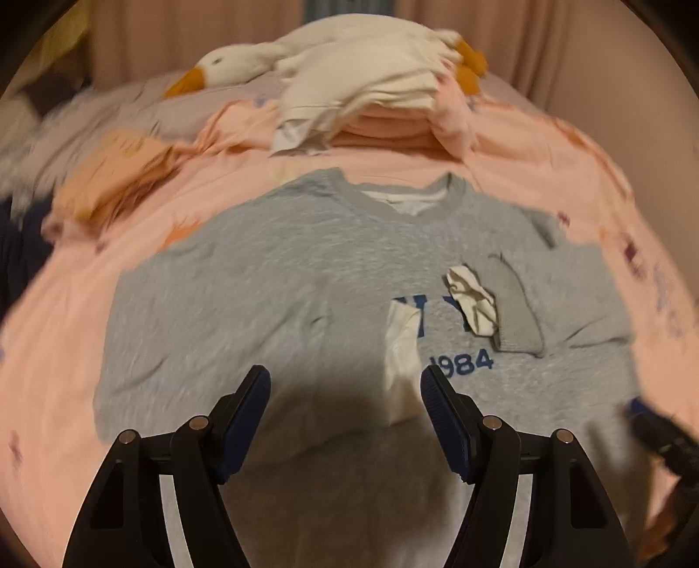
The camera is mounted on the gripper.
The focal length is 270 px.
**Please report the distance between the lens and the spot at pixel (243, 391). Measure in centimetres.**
9.0 cm

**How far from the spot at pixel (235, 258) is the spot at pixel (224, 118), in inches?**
11.6 in

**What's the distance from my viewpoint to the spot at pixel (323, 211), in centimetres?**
24.9 cm

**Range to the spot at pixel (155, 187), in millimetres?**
286 mm

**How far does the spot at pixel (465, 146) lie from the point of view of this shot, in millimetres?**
317 mm

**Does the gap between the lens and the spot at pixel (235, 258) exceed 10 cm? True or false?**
True

